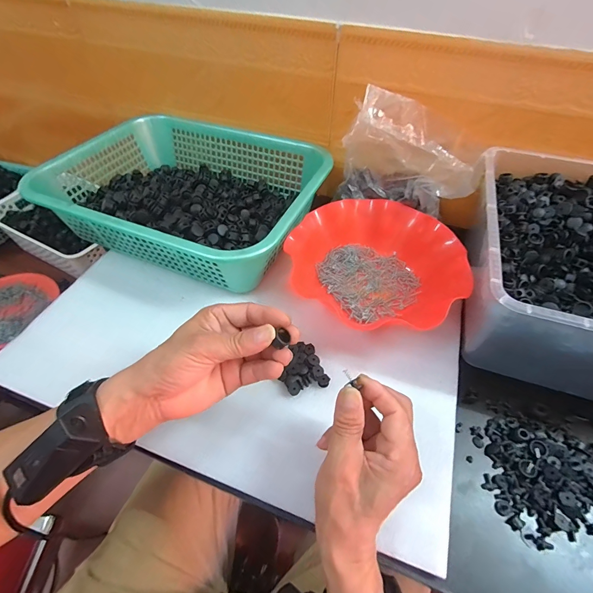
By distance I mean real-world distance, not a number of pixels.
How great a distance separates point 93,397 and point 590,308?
495mm

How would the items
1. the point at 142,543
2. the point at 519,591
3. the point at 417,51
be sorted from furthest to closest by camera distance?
the point at 417,51, the point at 142,543, the point at 519,591

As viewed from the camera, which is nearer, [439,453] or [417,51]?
[439,453]

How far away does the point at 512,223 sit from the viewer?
399mm

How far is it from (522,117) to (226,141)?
17.68 inches

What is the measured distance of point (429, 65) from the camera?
1.414 ft

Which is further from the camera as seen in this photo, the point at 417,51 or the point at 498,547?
the point at 417,51

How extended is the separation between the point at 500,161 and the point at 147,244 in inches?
19.53

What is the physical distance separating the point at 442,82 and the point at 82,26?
624 millimetres

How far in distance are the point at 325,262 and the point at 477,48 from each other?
321 millimetres

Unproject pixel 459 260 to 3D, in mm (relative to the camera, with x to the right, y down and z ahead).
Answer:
(207, -46, 418)

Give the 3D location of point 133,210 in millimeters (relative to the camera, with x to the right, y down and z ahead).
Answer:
(-234, -123, 472)

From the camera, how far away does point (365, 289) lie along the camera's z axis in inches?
18.01

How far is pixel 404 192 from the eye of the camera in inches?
18.71

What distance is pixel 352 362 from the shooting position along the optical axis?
0.39 metres

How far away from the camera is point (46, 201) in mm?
423

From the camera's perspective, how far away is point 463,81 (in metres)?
0.43

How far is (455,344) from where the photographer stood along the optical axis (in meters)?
0.41

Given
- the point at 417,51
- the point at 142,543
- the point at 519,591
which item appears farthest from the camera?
the point at 417,51

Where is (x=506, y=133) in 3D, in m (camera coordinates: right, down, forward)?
(0.288, -0.224, 0.451)

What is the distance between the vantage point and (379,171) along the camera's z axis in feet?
1.72

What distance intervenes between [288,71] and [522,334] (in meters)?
0.48

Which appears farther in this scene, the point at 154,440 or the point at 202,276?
the point at 202,276
